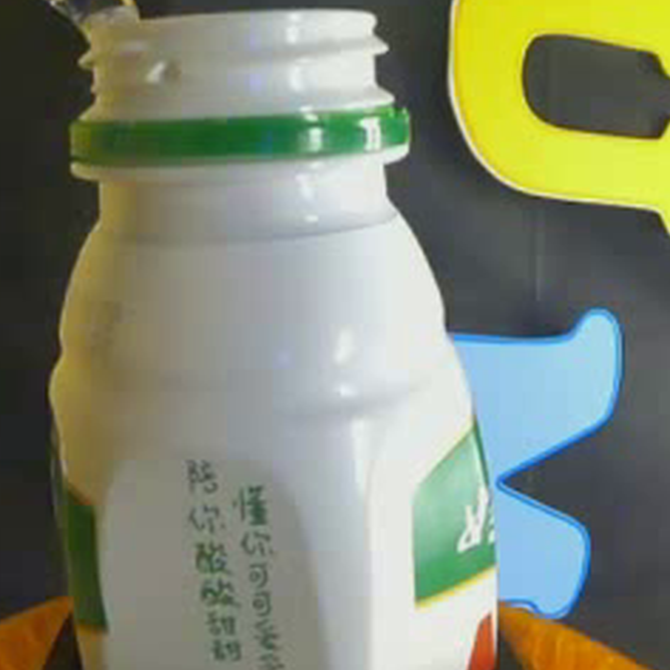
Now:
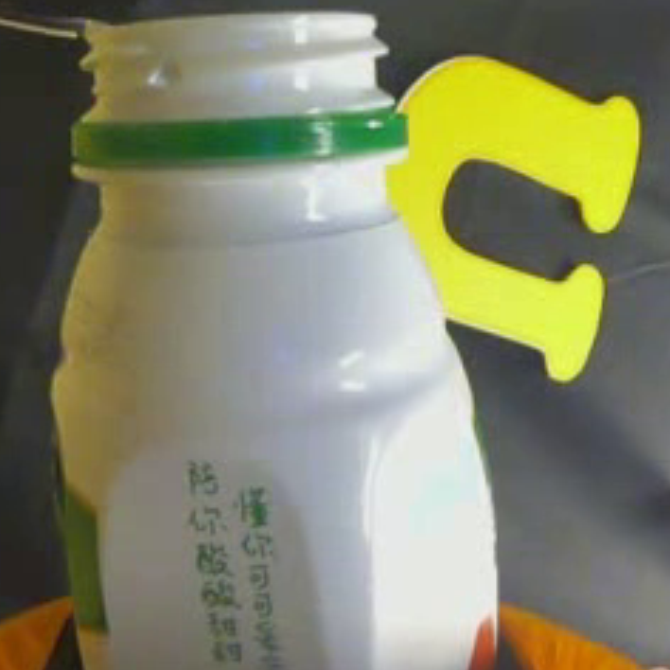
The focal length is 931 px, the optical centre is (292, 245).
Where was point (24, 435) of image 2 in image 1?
hidden
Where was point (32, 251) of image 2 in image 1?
hidden
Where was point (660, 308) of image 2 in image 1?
out of view
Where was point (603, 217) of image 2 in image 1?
out of view
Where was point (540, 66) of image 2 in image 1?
out of view
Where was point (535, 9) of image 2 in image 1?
out of view
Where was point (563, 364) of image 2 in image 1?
out of view
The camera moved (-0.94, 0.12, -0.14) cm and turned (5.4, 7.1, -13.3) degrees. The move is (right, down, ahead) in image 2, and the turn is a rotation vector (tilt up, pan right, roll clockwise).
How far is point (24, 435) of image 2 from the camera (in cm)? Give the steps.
Match in image 1: hidden, so can't triangulate
Depth by eye: about 74.1 cm
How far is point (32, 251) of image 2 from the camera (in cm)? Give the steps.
Match in image 1: hidden, so can't triangulate
Depth by eye: about 75.4 cm
